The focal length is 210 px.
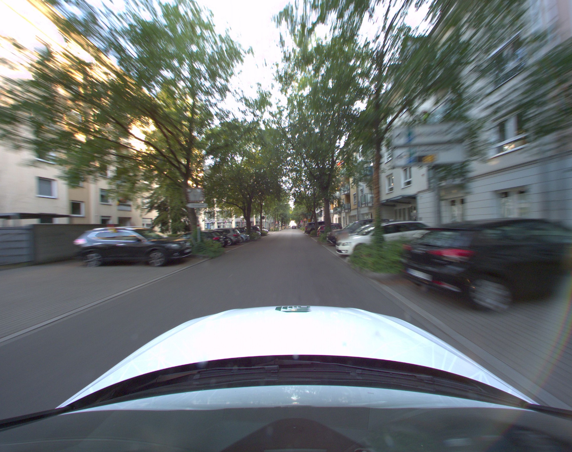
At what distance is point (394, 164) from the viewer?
5888 mm

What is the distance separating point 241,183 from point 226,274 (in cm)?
1440

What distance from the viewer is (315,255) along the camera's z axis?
11.2 m

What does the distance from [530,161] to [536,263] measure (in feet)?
23.0

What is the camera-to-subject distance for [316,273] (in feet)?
22.6

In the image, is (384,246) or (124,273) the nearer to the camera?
(384,246)

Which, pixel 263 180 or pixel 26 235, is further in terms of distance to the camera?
pixel 263 180

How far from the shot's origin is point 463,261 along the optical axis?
3.55m

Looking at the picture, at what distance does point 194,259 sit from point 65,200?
17.0m

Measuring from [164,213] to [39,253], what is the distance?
13.6 m

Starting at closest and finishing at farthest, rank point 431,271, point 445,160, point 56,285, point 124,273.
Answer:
point 431,271
point 445,160
point 56,285
point 124,273

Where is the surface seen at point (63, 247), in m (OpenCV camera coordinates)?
(-11.01, 1.12, 10.40)

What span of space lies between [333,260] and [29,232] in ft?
43.0

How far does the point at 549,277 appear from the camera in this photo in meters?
3.59

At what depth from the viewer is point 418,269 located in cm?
428

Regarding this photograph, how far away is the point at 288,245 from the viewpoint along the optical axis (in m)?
16.5

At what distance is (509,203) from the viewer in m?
8.93

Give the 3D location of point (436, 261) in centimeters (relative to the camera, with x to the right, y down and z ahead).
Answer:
(268, 66, 391)

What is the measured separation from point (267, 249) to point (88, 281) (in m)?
9.26

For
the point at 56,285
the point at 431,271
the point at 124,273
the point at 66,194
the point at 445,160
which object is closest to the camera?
the point at 431,271

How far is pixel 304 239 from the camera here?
2309 centimetres

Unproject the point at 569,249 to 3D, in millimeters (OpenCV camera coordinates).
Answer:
(4728, 414, 3623)

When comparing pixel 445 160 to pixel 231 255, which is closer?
pixel 445 160
